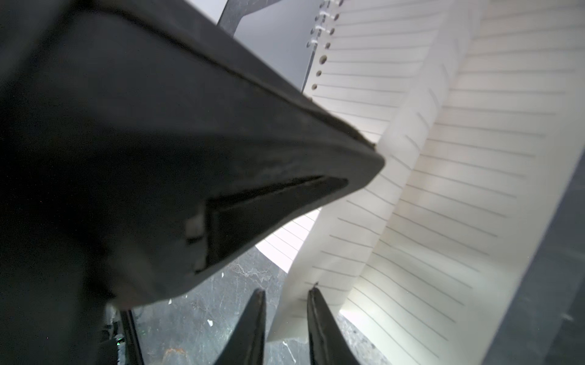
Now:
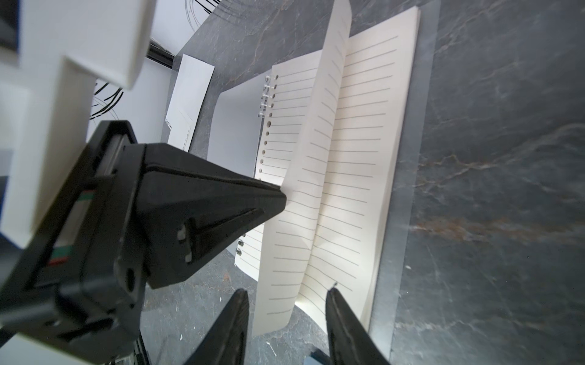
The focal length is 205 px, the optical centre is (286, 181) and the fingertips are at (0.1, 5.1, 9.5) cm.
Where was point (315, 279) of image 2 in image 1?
[379, 287]
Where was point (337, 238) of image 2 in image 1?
[439, 243]
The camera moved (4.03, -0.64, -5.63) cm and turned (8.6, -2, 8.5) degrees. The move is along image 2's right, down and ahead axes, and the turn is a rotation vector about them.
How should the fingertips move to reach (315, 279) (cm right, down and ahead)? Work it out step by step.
In image 1: (379, 287)
Lens distortion: small
Without the rotation = (379, 287) rotated by (-8.6, 2, -8.5) degrees = (416, 314)
Shift in x = 416 - 315 = 101 px
Pixels from centre = 416 - 286 = 130 px
Depth = (focal length × move right - pixels from centre × move ahead) / shift = (205 × 4.03 - 130 × (-5.63)) / 101 = (826.15 - (-731.9)) / 101 = 1558.05 / 101 = 15.4 cm
Right of the camera ≈ 2.2 cm
Down from the camera ≈ 6.9 cm
Offset = (right, down, depth) - fingertips = (2.2, 6.9, 15.4) - (0.1, 5.1, 9.5) = (2.1, 1.8, 5.9) cm
Between the fingers? no
